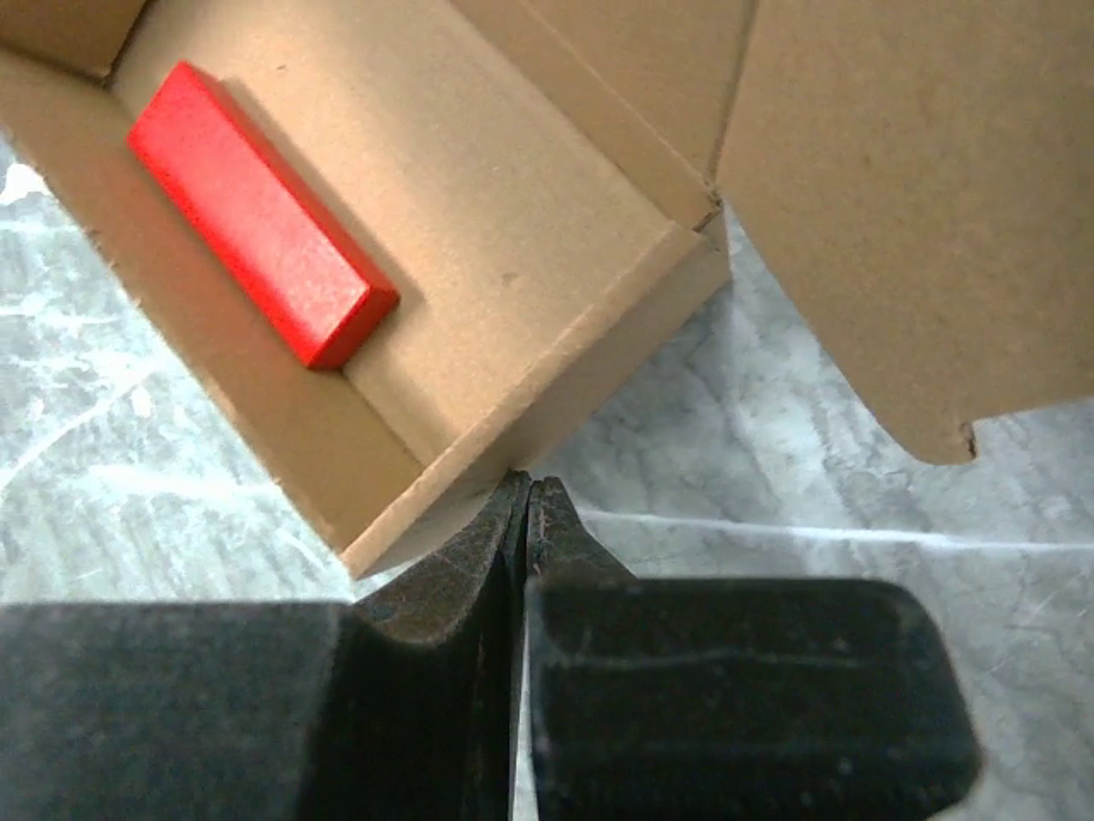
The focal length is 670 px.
Operator: From the image, estimate how long the red block located at (317, 286) really is. Report lengths in centimetres. Format: JSON
Robot: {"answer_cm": 8.7}
Operator: What's the grasp width for the red block located at (317, 286) in centimetres? Format: JSON
Robot: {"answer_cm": 2.9}
